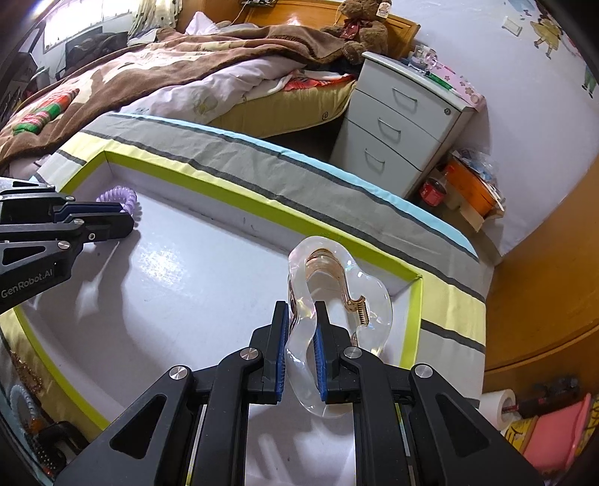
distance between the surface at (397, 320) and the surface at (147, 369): 156 mm
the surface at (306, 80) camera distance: 649 mm
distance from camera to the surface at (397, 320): 135 mm
